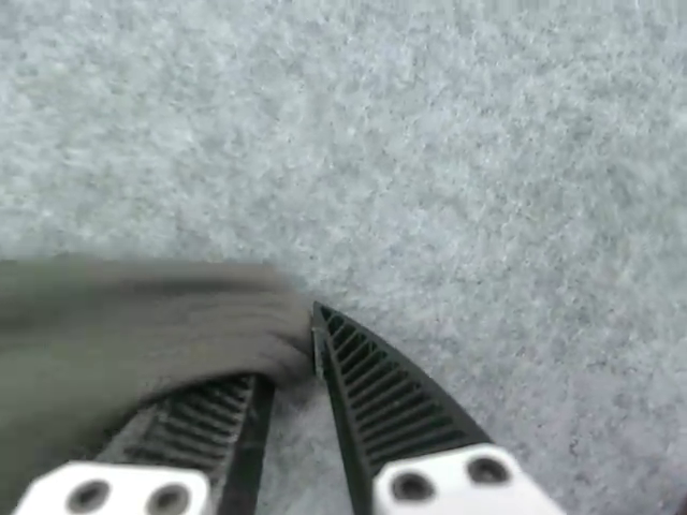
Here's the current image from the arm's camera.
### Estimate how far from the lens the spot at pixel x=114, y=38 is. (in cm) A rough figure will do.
12 centimetres

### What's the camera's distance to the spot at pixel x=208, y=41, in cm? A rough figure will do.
13 centimetres

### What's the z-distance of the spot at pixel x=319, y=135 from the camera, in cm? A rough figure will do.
13 centimetres

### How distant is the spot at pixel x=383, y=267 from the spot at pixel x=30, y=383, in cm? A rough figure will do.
9 centimetres

